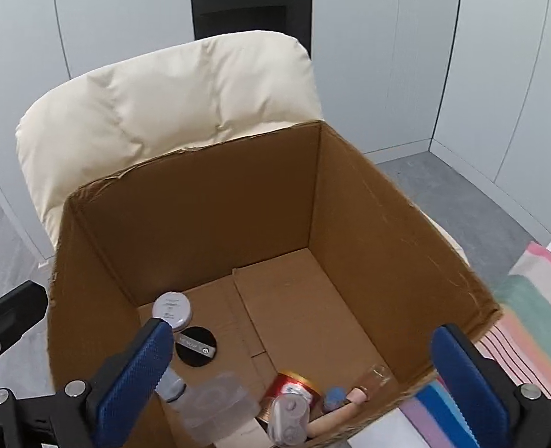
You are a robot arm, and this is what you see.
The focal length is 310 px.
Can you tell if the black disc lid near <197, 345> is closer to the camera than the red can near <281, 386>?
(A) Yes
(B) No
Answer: B
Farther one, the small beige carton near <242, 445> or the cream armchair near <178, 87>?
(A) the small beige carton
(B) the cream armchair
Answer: B
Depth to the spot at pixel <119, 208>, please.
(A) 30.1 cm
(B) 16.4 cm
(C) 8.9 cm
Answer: A
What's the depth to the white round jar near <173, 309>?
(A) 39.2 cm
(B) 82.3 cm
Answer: A
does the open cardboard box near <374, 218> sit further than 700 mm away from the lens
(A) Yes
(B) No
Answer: B
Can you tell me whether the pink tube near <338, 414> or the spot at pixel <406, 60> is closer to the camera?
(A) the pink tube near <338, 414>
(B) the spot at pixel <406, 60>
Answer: A
